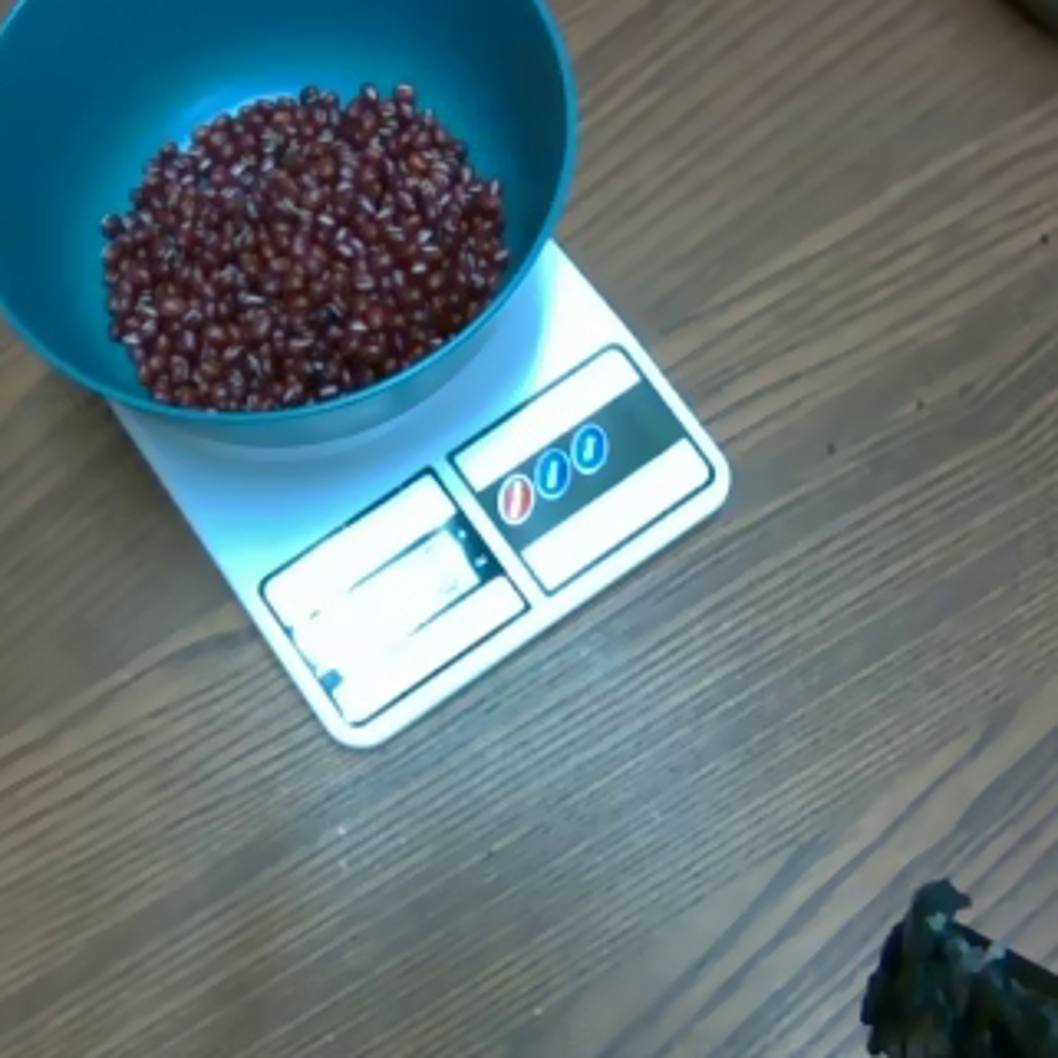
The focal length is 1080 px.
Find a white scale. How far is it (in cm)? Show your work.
Location: (413, 538)
Edge pixels: (231, 588), (624, 327)
Apparent size = √((624 - 231)² + (588 - 327)²) = 472 px
Real size ≈ 15.3 cm
Depth = focal length · real size / apparent size = 1080 · 15.3 / 472 = 35.0 cm
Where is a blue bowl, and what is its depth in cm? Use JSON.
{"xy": [120, 67], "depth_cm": 33.4}
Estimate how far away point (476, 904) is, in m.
0.331
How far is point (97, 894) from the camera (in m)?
0.343
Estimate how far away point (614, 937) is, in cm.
32.6
